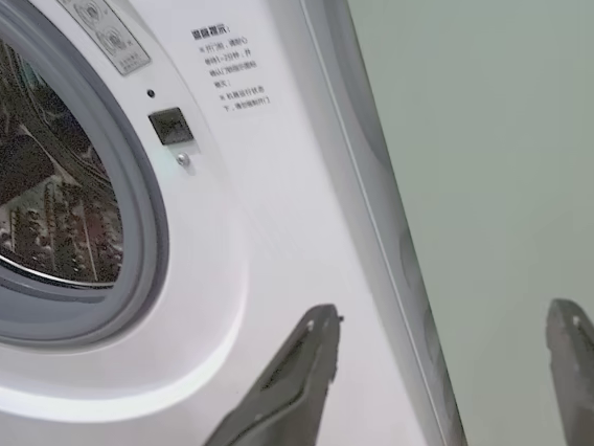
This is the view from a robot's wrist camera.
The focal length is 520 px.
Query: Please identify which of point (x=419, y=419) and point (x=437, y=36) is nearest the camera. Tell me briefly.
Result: Point (x=437, y=36) is closest.
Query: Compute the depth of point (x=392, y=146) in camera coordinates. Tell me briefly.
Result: It's 12.1 inches away.
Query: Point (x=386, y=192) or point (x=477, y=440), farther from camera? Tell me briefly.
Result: The more distant is point (x=477, y=440).
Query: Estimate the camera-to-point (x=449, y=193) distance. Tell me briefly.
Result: Approximately 12.3 inches.
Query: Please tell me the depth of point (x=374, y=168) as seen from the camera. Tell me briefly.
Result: Somewhere near 13.1 inches.
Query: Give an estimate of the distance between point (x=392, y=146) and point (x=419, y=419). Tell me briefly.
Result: Around 10.1 inches.
